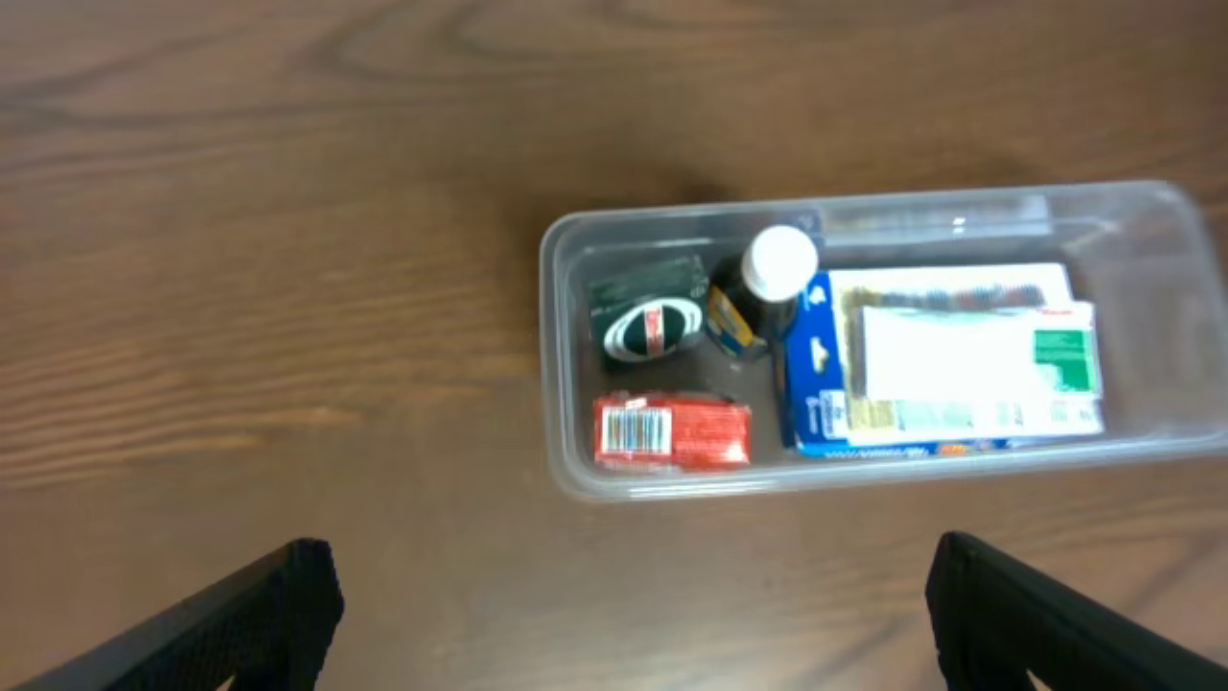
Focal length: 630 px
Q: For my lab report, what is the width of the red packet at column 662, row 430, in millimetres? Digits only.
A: 34
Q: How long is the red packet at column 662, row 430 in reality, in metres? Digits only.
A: 0.069
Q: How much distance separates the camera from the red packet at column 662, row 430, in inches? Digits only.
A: 11.1
